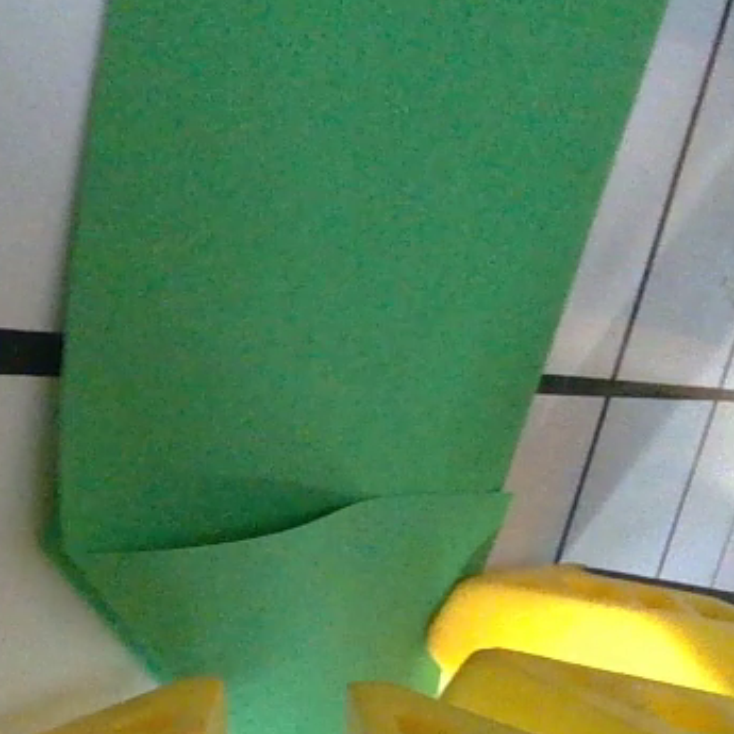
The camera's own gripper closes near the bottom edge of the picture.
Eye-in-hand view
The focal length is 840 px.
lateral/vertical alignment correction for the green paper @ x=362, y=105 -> right by 0.9 centimetres, then up by 6.1 centimetres
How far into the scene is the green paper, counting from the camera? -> around 9.4 centimetres
